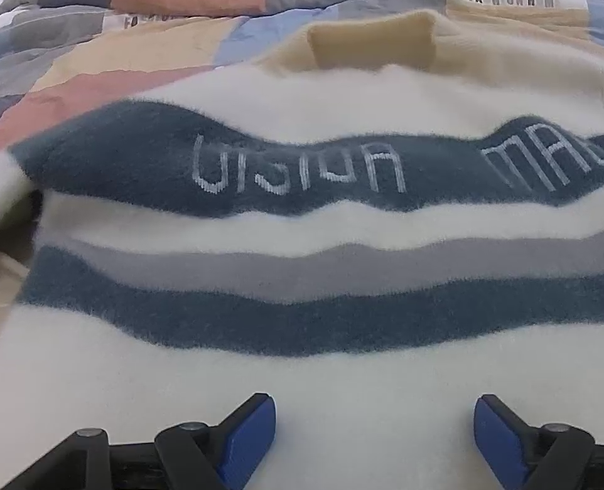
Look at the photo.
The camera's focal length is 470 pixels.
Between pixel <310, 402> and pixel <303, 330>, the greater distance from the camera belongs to pixel <303, 330>.
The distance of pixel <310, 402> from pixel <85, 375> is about 9 cm.
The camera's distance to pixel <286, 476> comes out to 14 cm.
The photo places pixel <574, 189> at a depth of 24 cm.
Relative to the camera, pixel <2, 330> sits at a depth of 19 cm.
